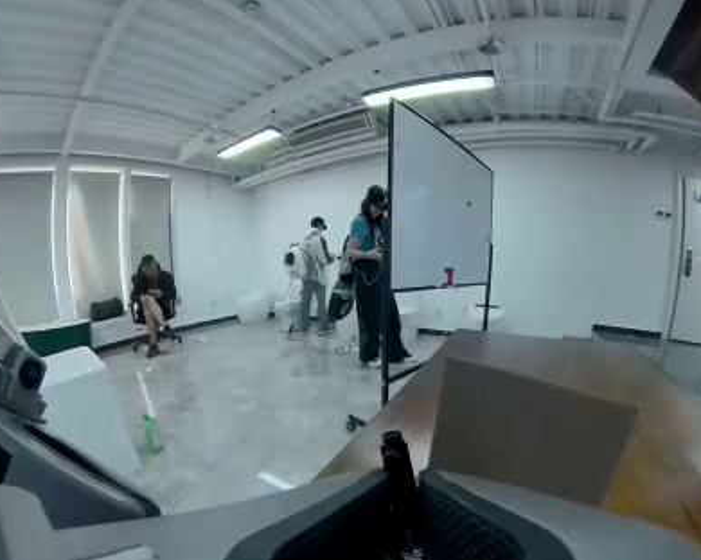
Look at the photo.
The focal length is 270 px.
the black pen near (394, 480) depth:
9 cm
camera-to-pixel (290, 316) distance:
399 cm
distance camera to pixel (229, 279):
486 cm
pixel (193, 253) distance from viewpoint:
442 cm
depth of pixel (455, 306):
319 cm
camera range to pixel (159, 295):
325 cm
